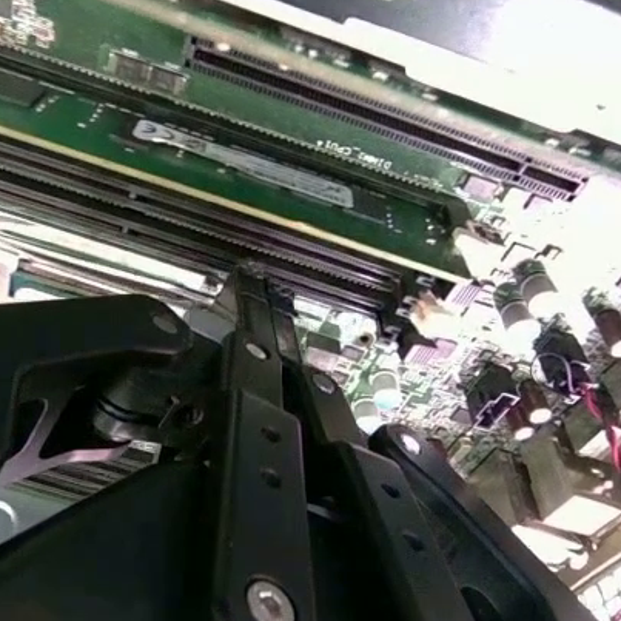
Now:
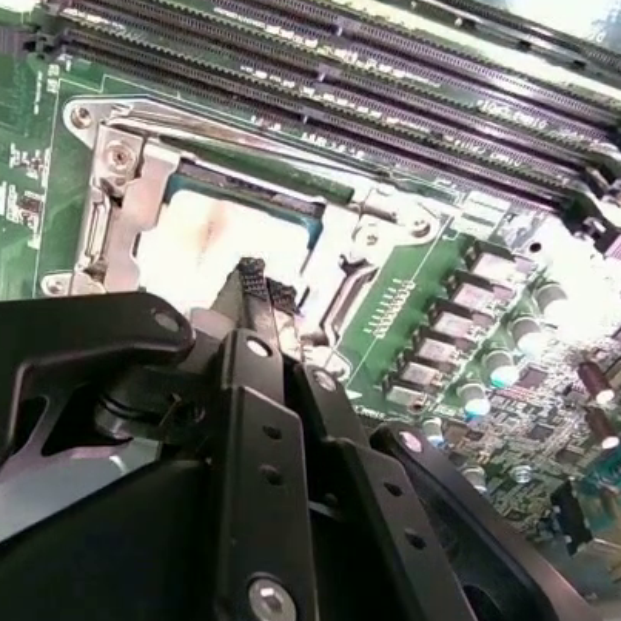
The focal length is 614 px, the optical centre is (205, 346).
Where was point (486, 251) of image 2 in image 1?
[312, 345]
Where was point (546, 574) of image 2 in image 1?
on the gripper
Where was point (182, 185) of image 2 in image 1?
[24, 282]
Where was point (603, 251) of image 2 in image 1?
[402, 358]
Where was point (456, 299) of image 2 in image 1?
hidden
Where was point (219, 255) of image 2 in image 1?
hidden
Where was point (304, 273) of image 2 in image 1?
hidden
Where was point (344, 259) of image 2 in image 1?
hidden
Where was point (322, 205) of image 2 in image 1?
hidden
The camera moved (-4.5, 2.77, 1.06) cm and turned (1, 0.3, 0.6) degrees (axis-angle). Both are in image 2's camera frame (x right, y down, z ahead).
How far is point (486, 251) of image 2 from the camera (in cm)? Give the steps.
Match in image 1: (312, 345)
Lens distortion: small
Without the rotation = (312, 345) rotated by (-1, -0.3, -0.6) degrees = (309, 355)
Disparity in x = 309 - 486 = -177 px
Pixels from centre = 309 - 205 = 104 px
Depth = (focal length * move right - pixels from centre * move ahead) / disparity = (614 * (-4.5) - 104 * 1.06) / (-177) = (-2763 - 110.24) / (-177) = -2873.24 / (-177) = 16.2 cm
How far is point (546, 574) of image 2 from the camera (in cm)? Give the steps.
Match in image 1: it moves with the camera, so can't triangulate
Estimated depth: about 9.4 cm
